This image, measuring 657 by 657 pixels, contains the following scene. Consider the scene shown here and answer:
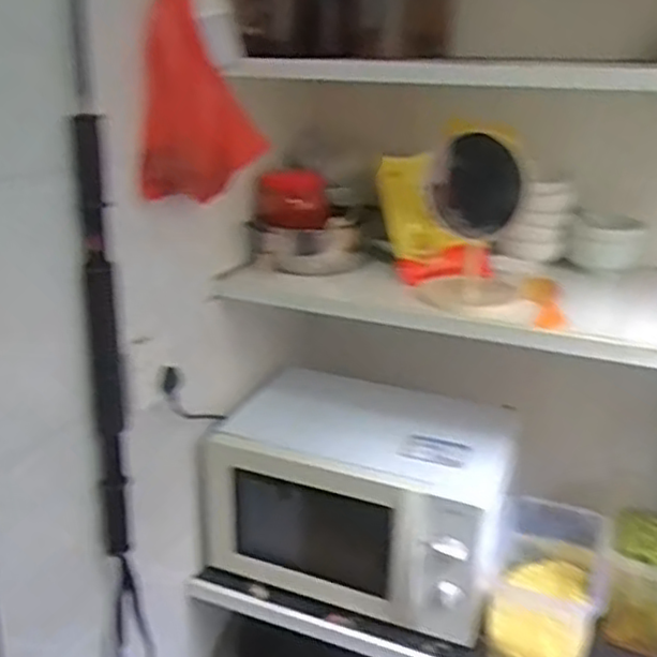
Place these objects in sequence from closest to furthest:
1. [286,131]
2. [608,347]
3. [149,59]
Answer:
[149,59], [608,347], [286,131]

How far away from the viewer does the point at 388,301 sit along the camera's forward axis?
104.3 centimetres

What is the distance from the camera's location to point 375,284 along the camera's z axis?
1.06 m

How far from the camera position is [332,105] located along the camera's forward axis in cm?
128.2

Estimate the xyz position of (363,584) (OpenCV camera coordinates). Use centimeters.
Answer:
(5.4, 39.0, 117.2)

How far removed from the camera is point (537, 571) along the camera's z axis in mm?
1176

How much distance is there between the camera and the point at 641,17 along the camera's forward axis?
3.489 ft

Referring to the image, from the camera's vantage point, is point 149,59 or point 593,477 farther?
point 593,477

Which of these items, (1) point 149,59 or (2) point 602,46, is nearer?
(1) point 149,59

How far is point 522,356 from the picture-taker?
50.51 inches

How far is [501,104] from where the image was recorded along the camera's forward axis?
4.177 ft

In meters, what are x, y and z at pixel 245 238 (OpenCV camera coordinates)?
(-0.118, -0.129, 1.079)

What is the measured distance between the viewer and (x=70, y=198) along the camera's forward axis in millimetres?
709

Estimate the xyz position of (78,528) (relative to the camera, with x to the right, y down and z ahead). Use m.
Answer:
(-0.298, 0.239, 0.908)

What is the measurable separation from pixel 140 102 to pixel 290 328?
526 mm

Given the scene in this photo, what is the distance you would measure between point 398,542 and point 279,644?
1.697ft

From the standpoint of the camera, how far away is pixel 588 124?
4.113 ft

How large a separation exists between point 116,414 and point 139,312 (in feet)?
0.40

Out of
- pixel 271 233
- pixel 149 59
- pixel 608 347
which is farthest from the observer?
pixel 271 233

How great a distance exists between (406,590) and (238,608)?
29.6 centimetres

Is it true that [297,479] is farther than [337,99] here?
No

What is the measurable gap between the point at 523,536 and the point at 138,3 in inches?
35.20

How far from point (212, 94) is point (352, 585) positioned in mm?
760
